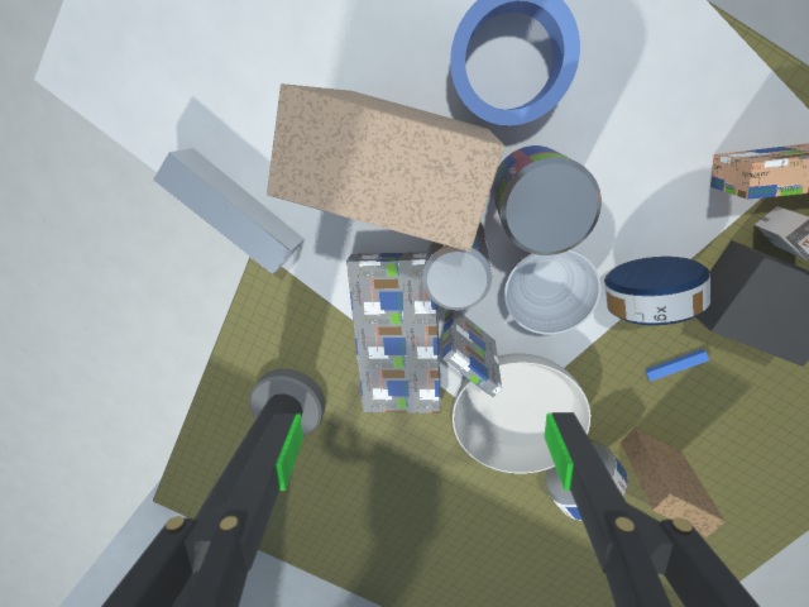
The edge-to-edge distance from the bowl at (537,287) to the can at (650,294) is 0.4 cm.
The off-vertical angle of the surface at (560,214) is 90°.
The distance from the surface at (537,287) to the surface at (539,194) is 15.9 cm.
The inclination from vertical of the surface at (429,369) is 90°.
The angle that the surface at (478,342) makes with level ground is 90°.
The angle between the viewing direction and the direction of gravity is 24°.
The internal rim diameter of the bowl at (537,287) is 8.4 cm.
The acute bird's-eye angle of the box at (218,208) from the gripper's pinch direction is 42°.
